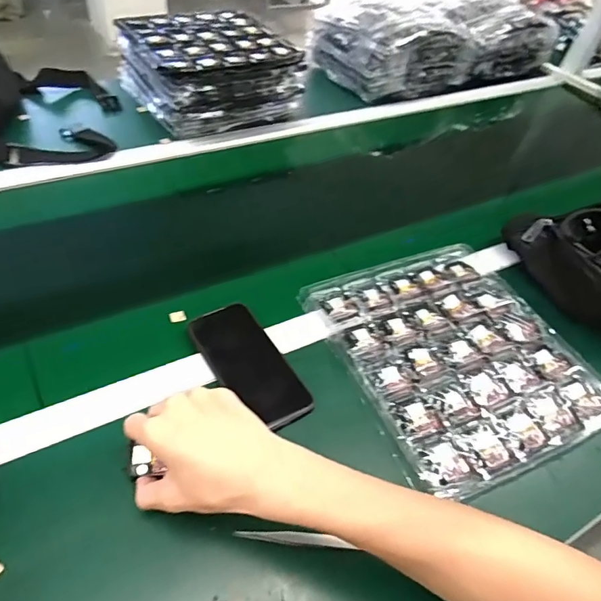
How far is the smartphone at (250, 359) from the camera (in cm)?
50.6
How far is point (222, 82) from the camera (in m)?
0.825
